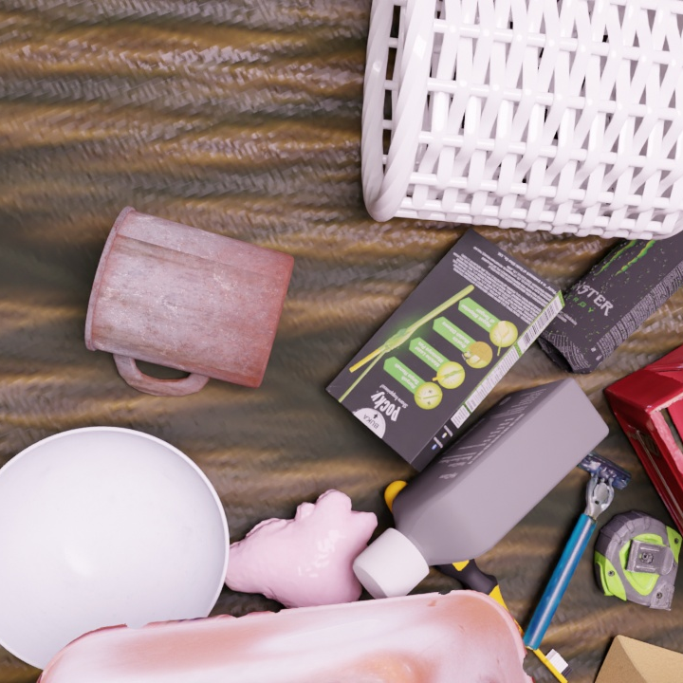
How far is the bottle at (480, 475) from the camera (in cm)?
55.0
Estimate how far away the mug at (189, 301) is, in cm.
54.4
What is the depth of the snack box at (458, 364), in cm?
57.9
